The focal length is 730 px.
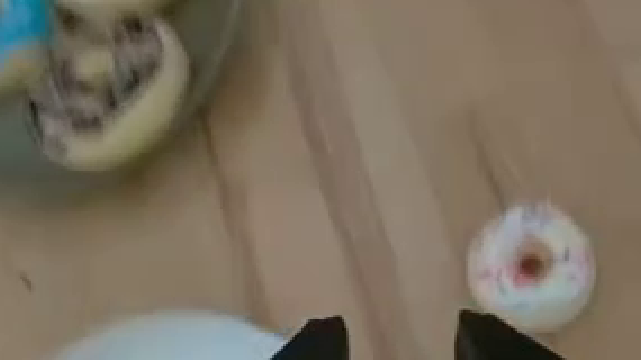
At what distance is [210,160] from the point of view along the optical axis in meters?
0.358

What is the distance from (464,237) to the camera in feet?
1.033

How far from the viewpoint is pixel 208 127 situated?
36.6cm

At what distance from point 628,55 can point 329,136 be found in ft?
0.460

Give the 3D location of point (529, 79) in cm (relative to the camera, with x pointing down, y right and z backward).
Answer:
(-4.6, 9.6, -33.4)

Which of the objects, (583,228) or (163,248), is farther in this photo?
(163,248)

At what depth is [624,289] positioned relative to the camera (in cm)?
29.1

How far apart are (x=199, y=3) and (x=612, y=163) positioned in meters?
0.211

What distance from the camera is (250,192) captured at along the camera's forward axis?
1.139ft

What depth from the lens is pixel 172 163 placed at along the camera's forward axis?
1.193 feet

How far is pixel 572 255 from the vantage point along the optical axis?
0.930 ft

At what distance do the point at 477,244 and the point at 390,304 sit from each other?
4.5cm

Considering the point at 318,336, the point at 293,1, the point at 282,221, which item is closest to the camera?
the point at 318,336

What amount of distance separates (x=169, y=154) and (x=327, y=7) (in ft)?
0.358

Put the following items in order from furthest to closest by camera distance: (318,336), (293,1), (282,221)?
(293,1) > (282,221) > (318,336)

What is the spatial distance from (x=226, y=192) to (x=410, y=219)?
9.0 centimetres

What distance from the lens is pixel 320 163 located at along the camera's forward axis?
344mm

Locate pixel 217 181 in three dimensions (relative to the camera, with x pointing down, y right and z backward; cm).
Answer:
(0.1, -5.0, -35.4)

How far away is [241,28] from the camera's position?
38.3cm

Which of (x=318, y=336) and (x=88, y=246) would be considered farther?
(x=88, y=246)

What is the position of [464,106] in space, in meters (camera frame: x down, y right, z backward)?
(-0.034, 0.066, -0.337)

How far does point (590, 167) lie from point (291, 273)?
13.9 centimetres

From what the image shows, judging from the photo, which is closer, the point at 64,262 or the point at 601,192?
the point at 601,192
